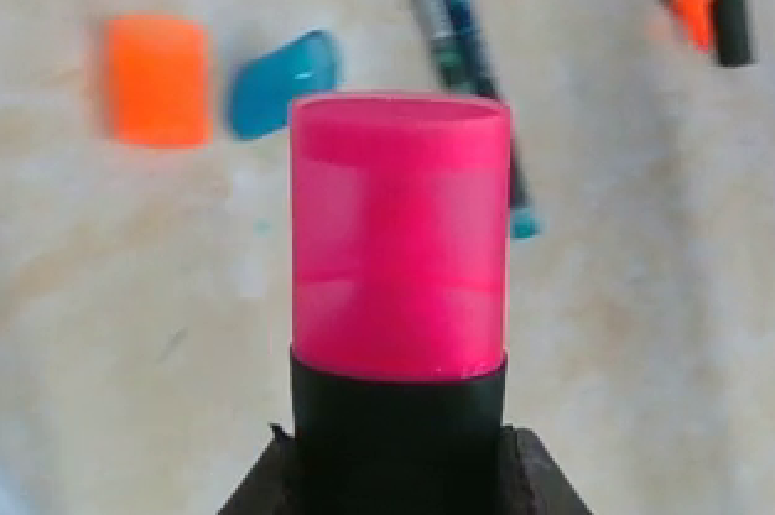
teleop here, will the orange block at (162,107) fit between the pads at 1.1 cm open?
no
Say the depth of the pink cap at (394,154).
11.5 cm
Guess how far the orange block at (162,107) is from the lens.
27.5 cm
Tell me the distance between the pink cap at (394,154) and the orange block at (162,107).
17.6 cm
